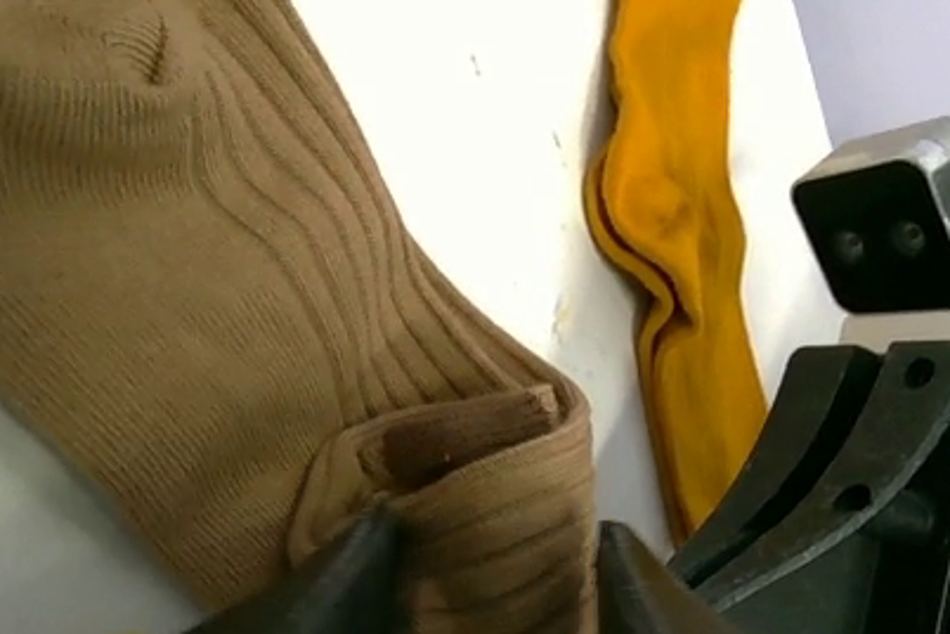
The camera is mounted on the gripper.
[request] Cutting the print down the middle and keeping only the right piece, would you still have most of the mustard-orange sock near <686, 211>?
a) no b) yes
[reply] b
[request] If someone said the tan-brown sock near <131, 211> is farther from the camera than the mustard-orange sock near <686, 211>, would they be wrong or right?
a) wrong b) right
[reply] a
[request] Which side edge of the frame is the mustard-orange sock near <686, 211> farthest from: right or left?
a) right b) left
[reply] b
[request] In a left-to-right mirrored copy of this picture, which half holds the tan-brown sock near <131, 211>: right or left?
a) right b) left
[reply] a
